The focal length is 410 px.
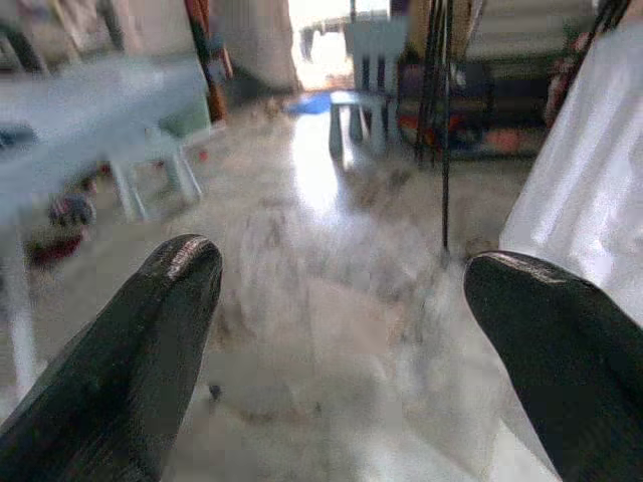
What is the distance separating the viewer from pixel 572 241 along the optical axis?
34.21 inches

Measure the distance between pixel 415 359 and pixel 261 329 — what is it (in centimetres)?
42.3

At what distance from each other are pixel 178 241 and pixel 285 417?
3.022ft

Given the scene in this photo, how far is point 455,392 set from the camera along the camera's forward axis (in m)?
0.941

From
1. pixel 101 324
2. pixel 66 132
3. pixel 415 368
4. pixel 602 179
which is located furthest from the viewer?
pixel 415 368

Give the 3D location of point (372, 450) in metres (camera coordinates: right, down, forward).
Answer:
(0.097, 0.436, 0.853)

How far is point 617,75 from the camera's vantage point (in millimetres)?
746

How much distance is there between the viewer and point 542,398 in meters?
0.078

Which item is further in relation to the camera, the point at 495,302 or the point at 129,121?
the point at 129,121

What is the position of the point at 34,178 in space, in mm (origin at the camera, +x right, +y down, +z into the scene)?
(-286, -62, 402)

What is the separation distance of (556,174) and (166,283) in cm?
95.8

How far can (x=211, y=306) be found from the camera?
0.332 feet

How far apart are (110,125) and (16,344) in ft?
1.132

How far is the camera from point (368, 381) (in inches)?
38.72

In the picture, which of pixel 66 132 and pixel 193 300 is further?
pixel 66 132

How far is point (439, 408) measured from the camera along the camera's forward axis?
913 millimetres

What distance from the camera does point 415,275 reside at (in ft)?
4.209

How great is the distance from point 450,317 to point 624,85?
0.656 meters

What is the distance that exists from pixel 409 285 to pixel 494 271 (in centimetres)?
117.8

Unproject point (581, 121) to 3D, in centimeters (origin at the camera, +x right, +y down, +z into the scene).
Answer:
(50.2, -23.6, 80.3)

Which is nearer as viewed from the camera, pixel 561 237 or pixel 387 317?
pixel 561 237

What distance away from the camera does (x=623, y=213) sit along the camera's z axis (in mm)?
781

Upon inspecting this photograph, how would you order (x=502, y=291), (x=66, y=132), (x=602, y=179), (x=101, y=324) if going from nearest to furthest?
(x=101, y=324)
(x=502, y=291)
(x=66, y=132)
(x=602, y=179)
